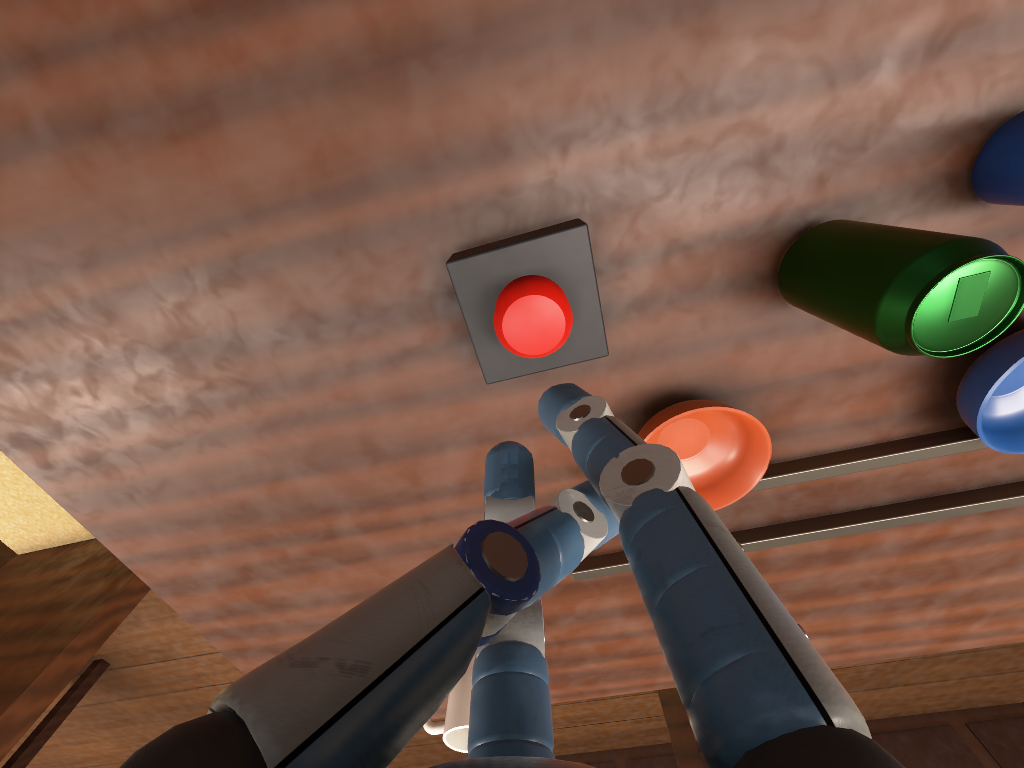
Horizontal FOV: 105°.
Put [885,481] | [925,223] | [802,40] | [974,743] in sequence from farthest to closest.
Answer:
1. [974,743]
2. [885,481]
3. [925,223]
4. [802,40]

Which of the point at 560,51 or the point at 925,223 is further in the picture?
the point at 925,223

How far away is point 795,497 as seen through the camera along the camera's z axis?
1.386ft

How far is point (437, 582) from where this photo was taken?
0.066 m

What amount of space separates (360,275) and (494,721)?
0.987 feet

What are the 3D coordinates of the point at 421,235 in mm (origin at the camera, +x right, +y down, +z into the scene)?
(-69, -112, 298)

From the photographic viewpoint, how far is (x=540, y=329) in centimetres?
26.0

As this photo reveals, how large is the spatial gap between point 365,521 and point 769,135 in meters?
0.498

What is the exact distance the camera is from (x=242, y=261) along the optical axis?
308 millimetres

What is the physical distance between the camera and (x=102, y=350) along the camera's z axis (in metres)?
0.343

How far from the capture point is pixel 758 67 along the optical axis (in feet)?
0.823

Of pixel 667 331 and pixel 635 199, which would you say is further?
pixel 667 331

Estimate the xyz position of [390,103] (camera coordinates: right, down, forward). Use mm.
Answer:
(-80, -185, 260)

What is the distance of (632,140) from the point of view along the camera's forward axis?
26.9cm

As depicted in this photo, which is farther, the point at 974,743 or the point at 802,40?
the point at 974,743

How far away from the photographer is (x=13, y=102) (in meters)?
0.260

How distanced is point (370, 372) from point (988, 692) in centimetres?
349.5

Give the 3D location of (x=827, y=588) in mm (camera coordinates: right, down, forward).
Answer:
(396, 256, 494)

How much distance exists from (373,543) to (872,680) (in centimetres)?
283.0

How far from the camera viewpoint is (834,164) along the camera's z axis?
0.276 meters

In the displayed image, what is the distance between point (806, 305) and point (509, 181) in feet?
0.752

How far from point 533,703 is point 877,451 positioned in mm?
450

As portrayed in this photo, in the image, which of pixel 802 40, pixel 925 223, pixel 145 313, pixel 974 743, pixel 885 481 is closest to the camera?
pixel 802 40
